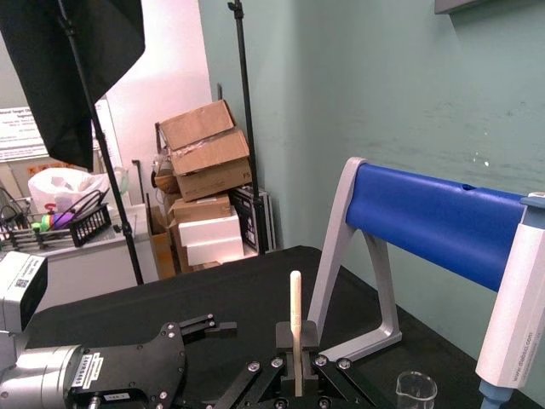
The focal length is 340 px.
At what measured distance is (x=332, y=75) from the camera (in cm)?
106.3

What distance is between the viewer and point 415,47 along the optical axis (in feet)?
2.473

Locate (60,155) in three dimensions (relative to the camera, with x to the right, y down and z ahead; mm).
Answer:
(-634, -161, 980)

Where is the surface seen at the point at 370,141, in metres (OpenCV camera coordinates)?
(0.272, -0.199, 0.967)

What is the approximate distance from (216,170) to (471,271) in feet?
5.272

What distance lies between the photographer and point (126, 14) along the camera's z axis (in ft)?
3.380

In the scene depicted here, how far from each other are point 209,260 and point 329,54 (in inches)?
45.15

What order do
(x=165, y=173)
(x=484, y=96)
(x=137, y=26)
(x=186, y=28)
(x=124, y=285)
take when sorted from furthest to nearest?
1. (x=186, y=28)
2. (x=165, y=173)
3. (x=124, y=285)
4. (x=137, y=26)
5. (x=484, y=96)

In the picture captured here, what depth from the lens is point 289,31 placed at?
4.119 feet

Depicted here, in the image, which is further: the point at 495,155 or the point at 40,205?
the point at 40,205

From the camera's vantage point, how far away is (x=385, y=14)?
0.812 metres

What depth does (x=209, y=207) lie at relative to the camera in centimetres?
173.0

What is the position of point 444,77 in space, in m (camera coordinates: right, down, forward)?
(0.356, -0.280, 0.704)

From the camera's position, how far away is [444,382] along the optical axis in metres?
0.412

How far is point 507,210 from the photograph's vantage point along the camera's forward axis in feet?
0.763

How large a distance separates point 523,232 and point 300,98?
118.0cm

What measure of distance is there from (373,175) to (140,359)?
0.292 m

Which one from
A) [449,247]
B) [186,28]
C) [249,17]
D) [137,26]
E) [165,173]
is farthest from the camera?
[186,28]

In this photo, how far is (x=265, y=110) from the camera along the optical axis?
1.619 m

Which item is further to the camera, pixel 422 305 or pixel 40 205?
pixel 40 205

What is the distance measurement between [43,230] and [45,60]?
22.84 inches

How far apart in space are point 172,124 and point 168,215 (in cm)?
50.9

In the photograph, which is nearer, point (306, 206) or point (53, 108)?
point (53, 108)
